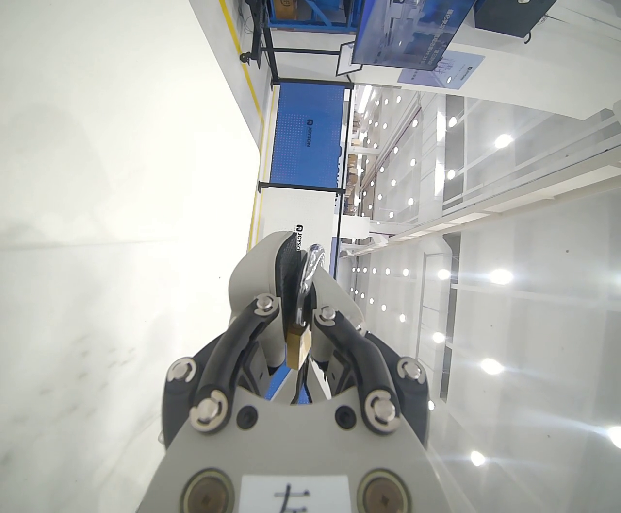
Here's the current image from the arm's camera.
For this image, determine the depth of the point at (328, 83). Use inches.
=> Approximately 123.0 inches
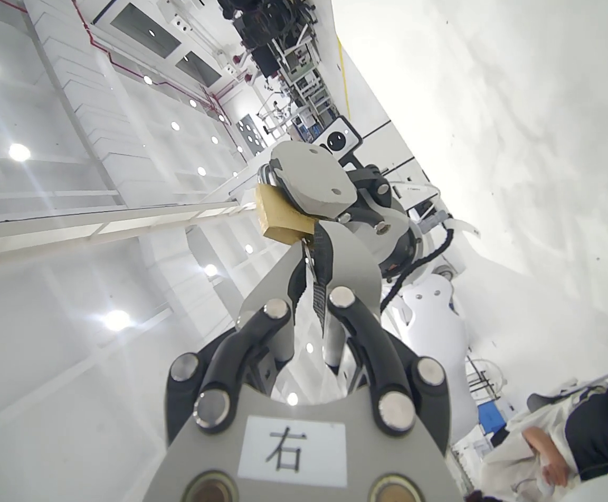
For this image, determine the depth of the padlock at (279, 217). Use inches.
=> Approximately 5.7 inches
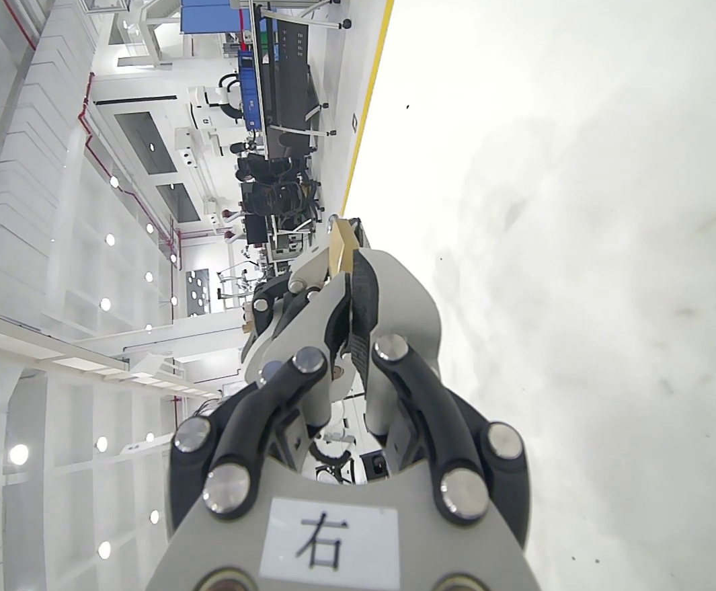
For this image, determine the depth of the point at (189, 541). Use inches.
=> Approximately 2.5 inches
